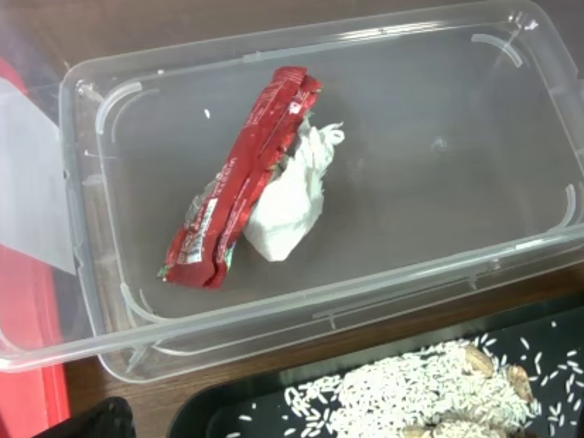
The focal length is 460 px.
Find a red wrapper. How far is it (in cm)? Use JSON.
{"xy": [195, 267], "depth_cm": 20.9}
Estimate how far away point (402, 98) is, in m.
0.291
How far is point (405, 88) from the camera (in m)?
0.293
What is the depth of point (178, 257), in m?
0.222
